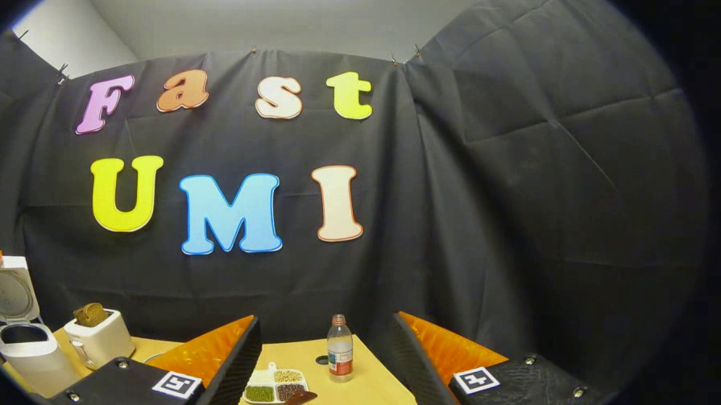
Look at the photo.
[request] Give the pixel coordinates of a bottle.
[reply] 338,351
[request] Depth estimate for the surface at 391,249, please.
[reply] 912 millimetres.
[request] Camera distance of the surface at 495,47?
[reply] 630 millimetres.
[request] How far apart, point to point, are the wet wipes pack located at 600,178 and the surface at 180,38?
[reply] Not in this picture.
